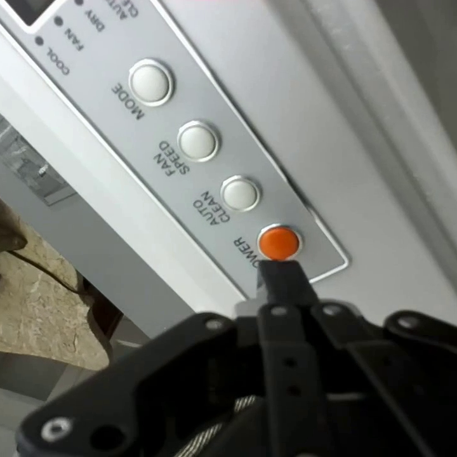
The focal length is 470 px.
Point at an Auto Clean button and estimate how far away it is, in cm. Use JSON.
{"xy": [240, 193], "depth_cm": 17.2}
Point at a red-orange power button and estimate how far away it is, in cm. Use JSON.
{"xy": [279, 244], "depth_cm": 18.1}
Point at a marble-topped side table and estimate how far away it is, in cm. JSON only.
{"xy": [36, 317], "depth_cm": 79.7}
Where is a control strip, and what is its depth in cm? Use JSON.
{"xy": [236, 146], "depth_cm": 16.2}
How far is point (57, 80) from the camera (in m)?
0.159
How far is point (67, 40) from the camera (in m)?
0.151
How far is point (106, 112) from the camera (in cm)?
16.3
